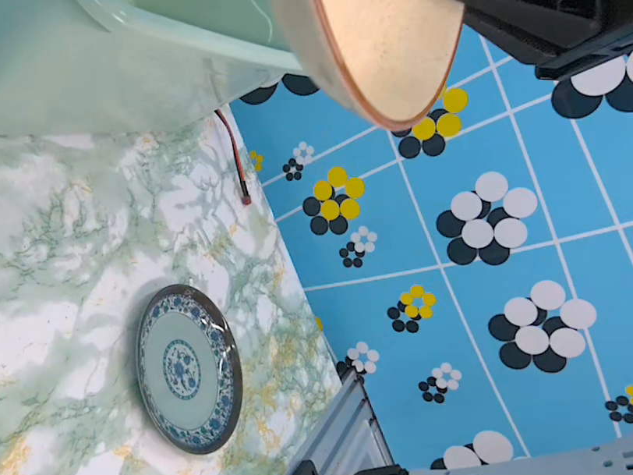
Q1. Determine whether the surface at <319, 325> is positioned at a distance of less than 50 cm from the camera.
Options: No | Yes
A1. No

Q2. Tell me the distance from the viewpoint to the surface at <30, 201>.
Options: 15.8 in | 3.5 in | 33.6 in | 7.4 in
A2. 15.8 in

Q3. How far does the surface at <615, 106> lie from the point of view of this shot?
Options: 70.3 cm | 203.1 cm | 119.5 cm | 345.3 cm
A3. 70.3 cm

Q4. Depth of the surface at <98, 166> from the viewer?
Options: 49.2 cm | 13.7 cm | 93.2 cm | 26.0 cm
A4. 49.2 cm

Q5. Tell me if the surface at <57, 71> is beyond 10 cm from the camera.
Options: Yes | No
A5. Yes

